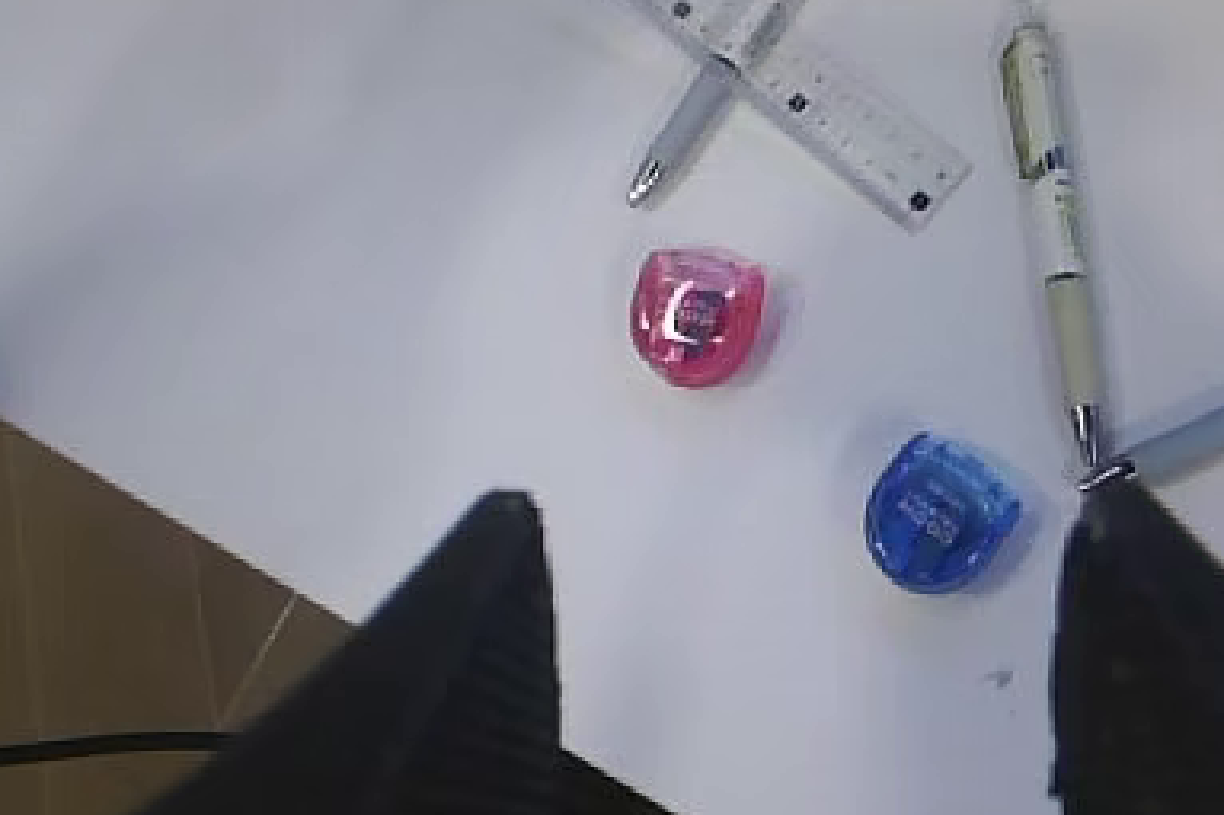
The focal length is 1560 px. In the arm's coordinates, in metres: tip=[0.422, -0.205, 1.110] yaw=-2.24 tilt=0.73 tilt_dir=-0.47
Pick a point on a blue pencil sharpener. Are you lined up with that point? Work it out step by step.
Blue pencil sharpener: at (944, 509)
Where the gripper would land if lowered vertically: (982, 620)
Error right in the picture ≈ -0.008 m
Error up in the picture ≈ 0.028 m
Picture right, in the arm's axes = (cos(yaw), sin(yaw)) = (cos(-2.24), sin(-2.24)) = (-0.620, -0.784)
Picture up, in the arm's axes = (-sin(yaw), cos(yaw)) = (0.784, -0.620)
Move = error right × picture right + error up × picture up = -0.008 × (-0.620, -0.784) + 0.028 × (0.784, -0.620) = (0.027, -0.011) m
Goal = tip + move = (0.422, -0.205) + (0.027, -0.011) = (0.449, -0.216) m
Length of the move = √(0.027² + (-0.011)²) = 0.029 m
Lined up (within 0.02 m)? 0.029 ≥ 0.02, so no
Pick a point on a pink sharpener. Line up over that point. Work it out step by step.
Pink sharpener: at (695, 311)
Where the gripper would land if lowered vertically: (982, 620)
Error right in the picture ≈ -0.080 m
Error up in the picture ≈ 0.088 m
Picture right, in the arm's axes = (cos(yaw), sin(yaw)) = (cos(-2.24), sin(-2.24)) = (-0.620, -0.784)
Picture up, in the arm's axes = (-sin(yaw), cos(yaw)) = (0.784, -0.620)
Move = error right × picture right + error up × picture up = -0.080 × (-0.620, -0.784) + 0.088 × (0.784, -0.620) = (0.119, 0.008) m
Goal = tip + move = (0.422, -0.205) + (0.119, 0.008) = (0.541, -0.197) m
Length of the move = √(0.119² + 0.008²) = 0.119 m
Lined up already (within 0.02 m)? 0.119 ≥ 0.02, so no
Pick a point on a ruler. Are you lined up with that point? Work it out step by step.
Ruler: at (800, 87)
Where the gripper would land if lowered vertically: (982, 620)
Error right in the picture ≈ -0.051 m
Error up in the picture ≈ 0.165 m
Picture right, in the arm's axes = (cos(yaw), sin(yaw)) = (cos(-2.24), sin(-2.24)) = (-0.620, -0.784)
Picture up, in the arm's axes = (-sin(yaw), cos(yaw)) = (0.784, -0.620)
Move = error right × picture right + error up × picture up = -0.051 × (-0.620, -0.784) + 0.165 × (0.784, -0.620) = (0.161, -0.062) m
Goal = tip + move = (0.422, -0.205) + (0.161, -0.062) = (0.583, -0.267) m
Length of the move = √(0.161² + (-0.062)²) = 0.173 m
Lined up (within 0.02 m)? 0.173 ≥ 0.02, so no
